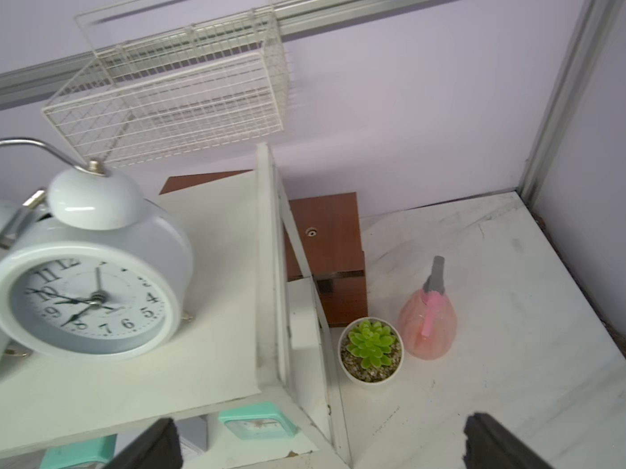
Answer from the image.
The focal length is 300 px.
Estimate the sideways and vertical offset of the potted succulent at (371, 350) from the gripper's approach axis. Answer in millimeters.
right 65 mm; down 186 mm
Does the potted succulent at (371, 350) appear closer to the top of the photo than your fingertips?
yes
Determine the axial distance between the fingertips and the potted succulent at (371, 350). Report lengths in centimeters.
24.3 cm
